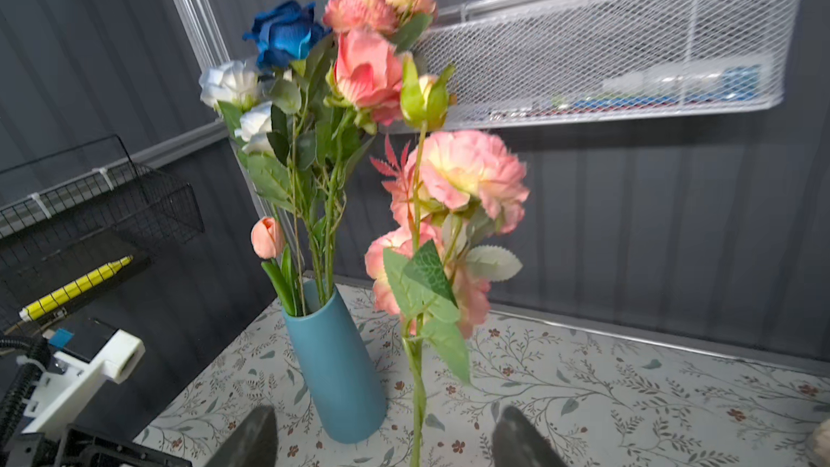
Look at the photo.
Query: Of the gripper's left or right sides in the wrist camera view, which one lacks the blue vase?
Result: Right.
Query: Suppose a hand presses on the camera-view left side of the blue vase and shoves it sideways; will the blue vase go away from the gripper or toward the gripper?
Result: Toward the gripper.
